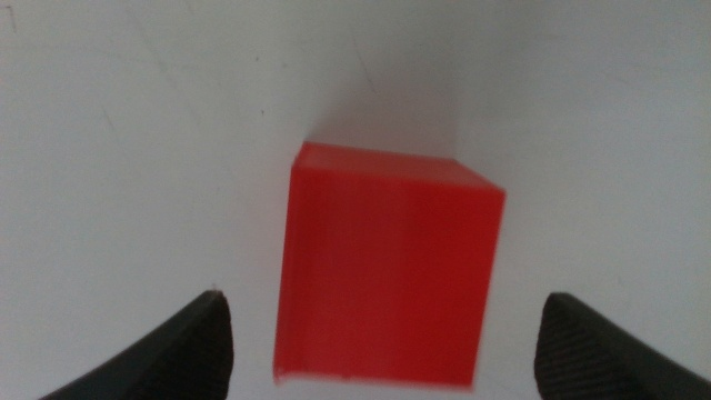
### what's the in-plane offset to the red cube @ (x=393, y=220) from the tool tip's line
Answer in centimetres. A rough figure will do.
0 right, then 2 up

